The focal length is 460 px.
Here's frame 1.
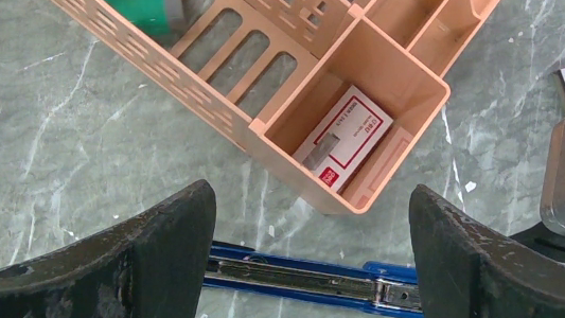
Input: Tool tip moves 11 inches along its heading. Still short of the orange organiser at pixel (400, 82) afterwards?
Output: Nope.
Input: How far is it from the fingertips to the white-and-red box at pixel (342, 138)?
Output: 6.0 inches.
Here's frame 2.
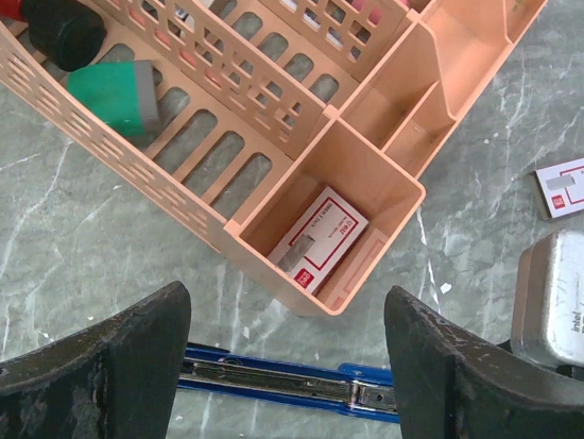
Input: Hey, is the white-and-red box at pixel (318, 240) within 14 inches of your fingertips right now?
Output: Yep.
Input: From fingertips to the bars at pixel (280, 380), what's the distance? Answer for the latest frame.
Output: 5.9 inches.
